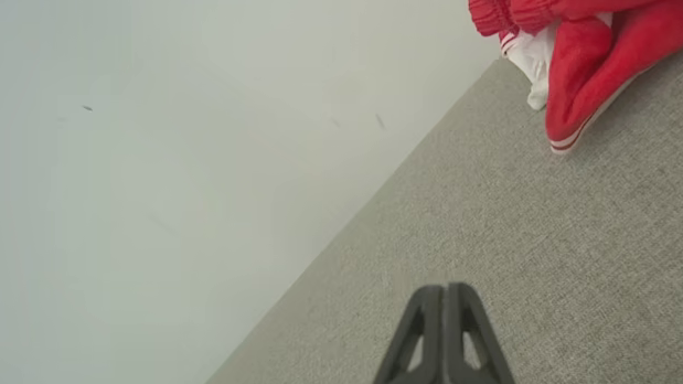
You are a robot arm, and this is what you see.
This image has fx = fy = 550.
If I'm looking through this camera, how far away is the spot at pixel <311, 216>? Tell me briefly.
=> Approximately 64.2 cm.
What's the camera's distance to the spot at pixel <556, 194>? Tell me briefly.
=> Maybe 22.3 cm.
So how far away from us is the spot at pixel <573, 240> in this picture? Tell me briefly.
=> Looks like 19.9 cm.
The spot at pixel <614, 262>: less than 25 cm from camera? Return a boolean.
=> True
